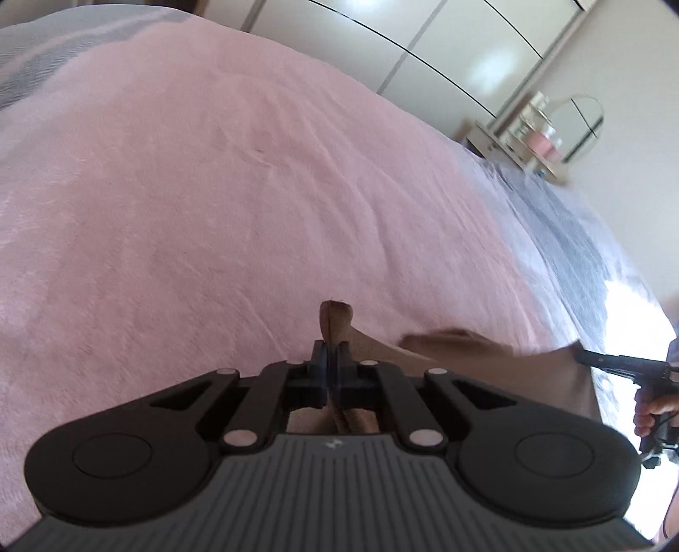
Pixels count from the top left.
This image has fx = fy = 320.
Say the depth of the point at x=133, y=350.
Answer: Estimated at 0.140m.
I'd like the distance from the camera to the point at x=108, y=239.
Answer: Estimated at 0.168m.
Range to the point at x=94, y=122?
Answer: 0.215m from the camera.
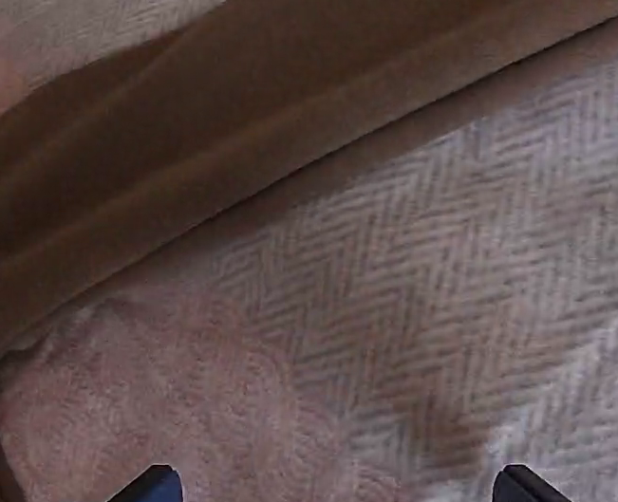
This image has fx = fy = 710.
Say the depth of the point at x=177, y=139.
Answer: Estimated at 0.239m.
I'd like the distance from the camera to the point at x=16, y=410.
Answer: Estimated at 0.238m.
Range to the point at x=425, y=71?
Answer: 0.203m from the camera.
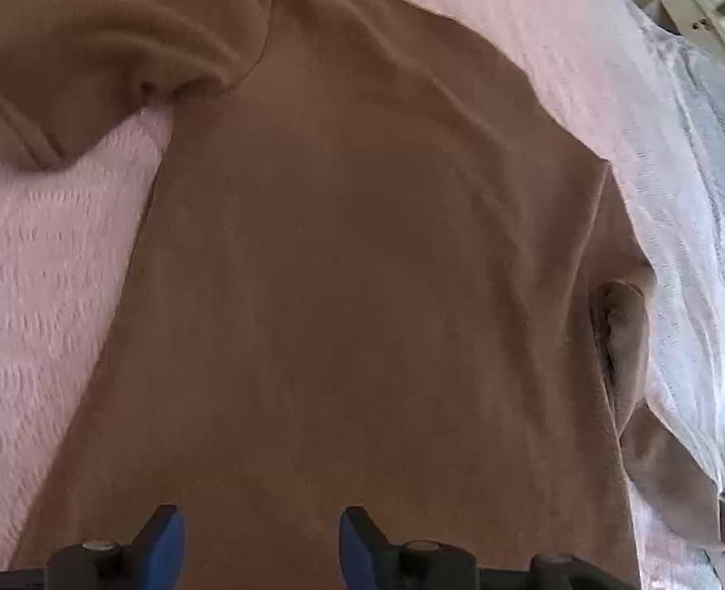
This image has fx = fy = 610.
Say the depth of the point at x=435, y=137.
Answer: Estimated at 0.400m.
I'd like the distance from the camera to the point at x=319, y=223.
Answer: Estimated at 0.307m.
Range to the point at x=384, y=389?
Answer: 0.281m from the camera.
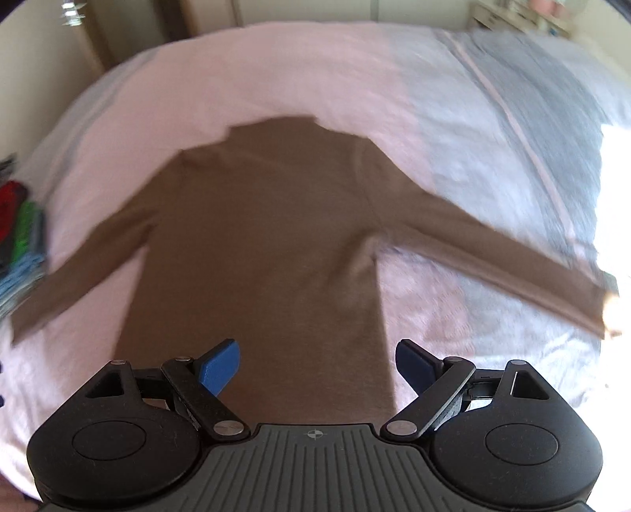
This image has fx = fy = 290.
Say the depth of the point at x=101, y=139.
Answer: Estimated at 0.532m.
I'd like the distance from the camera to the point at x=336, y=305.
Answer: Estimated at 0.332m.
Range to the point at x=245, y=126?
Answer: 0.480m from the camera.
